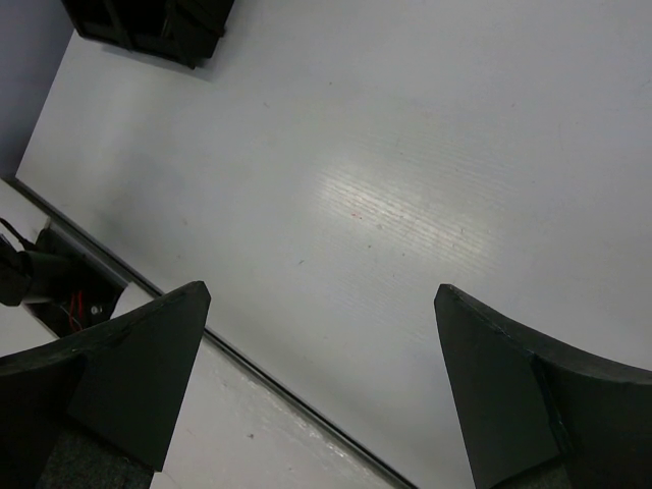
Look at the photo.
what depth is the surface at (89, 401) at 0.08 metres
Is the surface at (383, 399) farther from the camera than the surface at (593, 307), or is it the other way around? the surface at (383, 399)
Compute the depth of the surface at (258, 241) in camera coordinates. 0.41 metres
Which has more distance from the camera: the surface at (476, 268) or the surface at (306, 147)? the surface at (306, 147)
